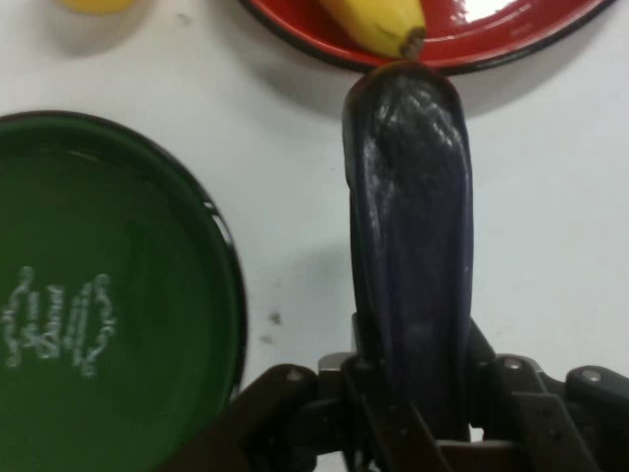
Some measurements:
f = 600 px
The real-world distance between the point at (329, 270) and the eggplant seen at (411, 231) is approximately 6.7 inches.
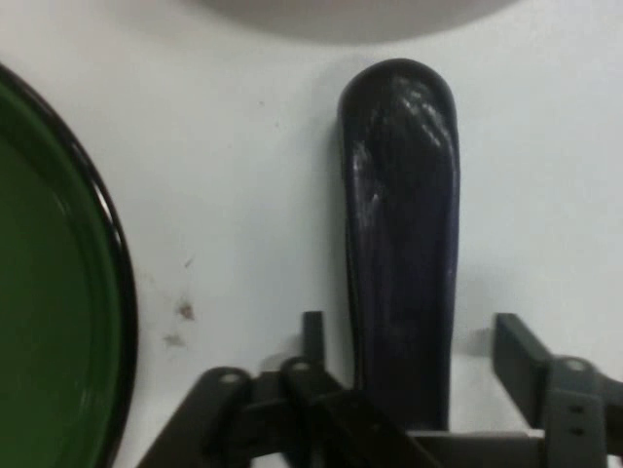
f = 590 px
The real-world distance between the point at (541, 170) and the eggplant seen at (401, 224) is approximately 2.6 inches.
